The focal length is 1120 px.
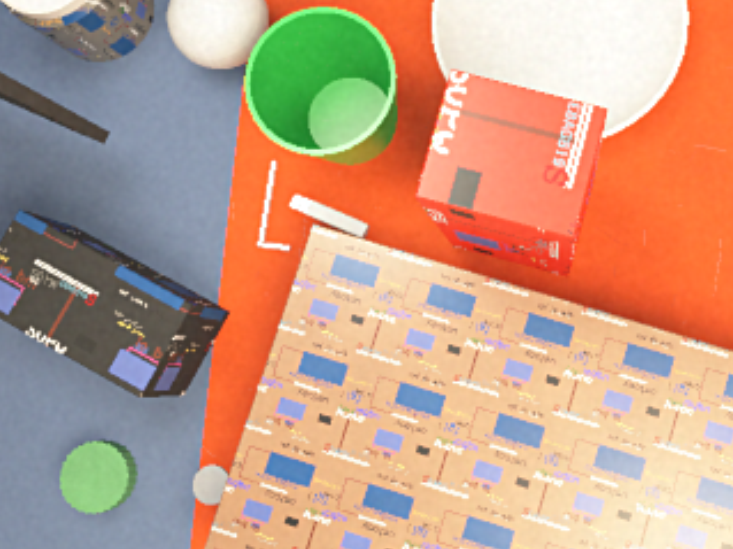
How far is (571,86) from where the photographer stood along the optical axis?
0.715 m

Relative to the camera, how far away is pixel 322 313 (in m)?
0.673

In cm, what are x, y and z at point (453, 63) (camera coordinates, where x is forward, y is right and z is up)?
(71.0, 5.6, 13.6)

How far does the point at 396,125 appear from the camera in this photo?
0.731 metres

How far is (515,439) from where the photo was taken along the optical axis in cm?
64.7

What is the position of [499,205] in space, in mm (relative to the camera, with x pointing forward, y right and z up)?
(516, 62, 32)

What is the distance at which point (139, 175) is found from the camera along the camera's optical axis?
2.505 feet

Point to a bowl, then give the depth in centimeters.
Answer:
[564,8], 72.0 centimeters

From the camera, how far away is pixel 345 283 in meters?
0.672

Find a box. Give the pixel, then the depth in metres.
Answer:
(97, 306), 0.674 metres

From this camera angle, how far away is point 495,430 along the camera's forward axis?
0.650 meters

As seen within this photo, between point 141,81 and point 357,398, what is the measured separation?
0.271 metres

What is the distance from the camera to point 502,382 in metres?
0.651
